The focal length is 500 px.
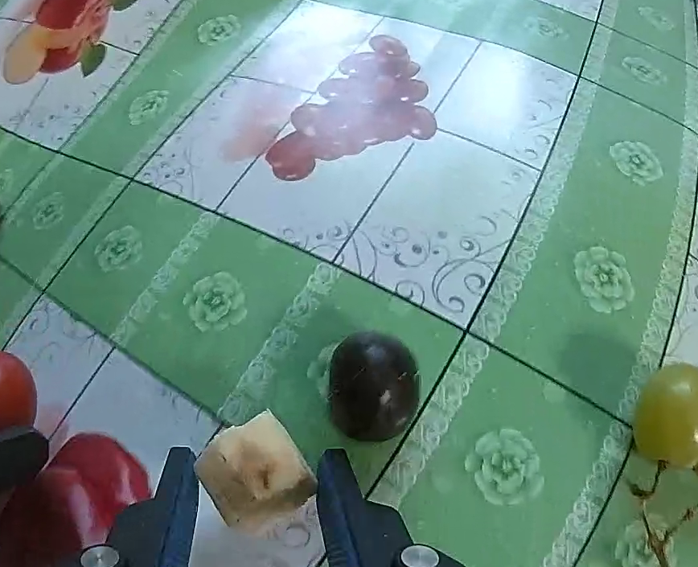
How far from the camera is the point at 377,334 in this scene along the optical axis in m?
0.12

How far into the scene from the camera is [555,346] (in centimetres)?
13.8

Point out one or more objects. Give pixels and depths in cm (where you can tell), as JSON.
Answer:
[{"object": "dark grape", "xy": [374, 384], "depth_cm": 11.8}, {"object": "pale cube", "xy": [256, 478], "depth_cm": 10.2}, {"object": "green grape", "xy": [675, 415]}]

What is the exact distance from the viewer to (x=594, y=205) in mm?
160

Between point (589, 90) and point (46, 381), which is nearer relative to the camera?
point (46, 381)

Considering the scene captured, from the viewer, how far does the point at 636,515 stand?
11.3 centimetres

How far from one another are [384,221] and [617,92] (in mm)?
130

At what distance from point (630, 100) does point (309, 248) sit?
6.25 inches

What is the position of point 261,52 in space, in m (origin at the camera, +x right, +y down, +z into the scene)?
(-0.037, -0.111, 0.216)

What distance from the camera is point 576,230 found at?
6.11 inches

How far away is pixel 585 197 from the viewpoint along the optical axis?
16.1 cm

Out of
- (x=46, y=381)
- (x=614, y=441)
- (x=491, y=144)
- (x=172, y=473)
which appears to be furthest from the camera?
(x=491, y=144)

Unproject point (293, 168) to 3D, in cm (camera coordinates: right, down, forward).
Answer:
(-1.9, -4.2, 17.9)

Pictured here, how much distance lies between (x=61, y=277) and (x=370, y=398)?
132mm

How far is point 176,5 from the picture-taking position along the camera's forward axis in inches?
9.13

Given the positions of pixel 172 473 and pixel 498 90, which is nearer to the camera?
pixel 172 473

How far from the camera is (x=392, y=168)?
0.569ft

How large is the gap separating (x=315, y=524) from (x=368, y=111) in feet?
0.49
